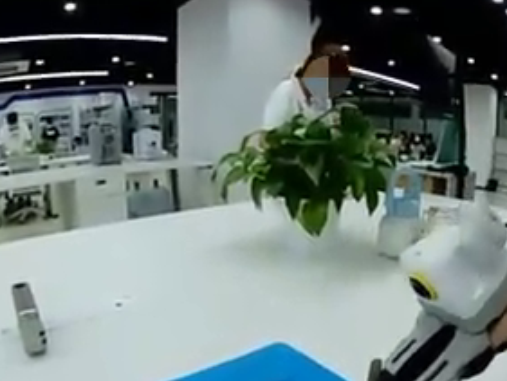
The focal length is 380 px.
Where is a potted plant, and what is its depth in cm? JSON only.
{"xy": [309, 163], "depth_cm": 71.3}
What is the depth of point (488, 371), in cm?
39.3
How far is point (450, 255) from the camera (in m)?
0.224
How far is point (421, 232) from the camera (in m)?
0.759
